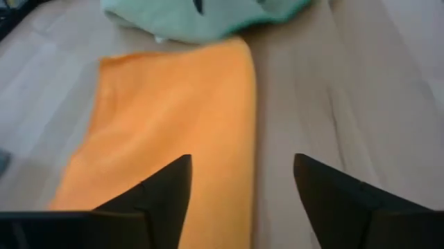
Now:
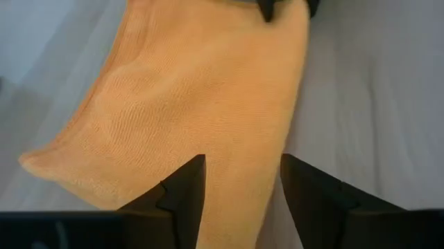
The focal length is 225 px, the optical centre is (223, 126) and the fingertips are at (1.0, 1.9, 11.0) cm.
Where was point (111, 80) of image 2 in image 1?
[93, 142]
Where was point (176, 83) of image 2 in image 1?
[146, 137]
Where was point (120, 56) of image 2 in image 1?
[98, 122]
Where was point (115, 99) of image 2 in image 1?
[98, 158]
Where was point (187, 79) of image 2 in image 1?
[154, 132]
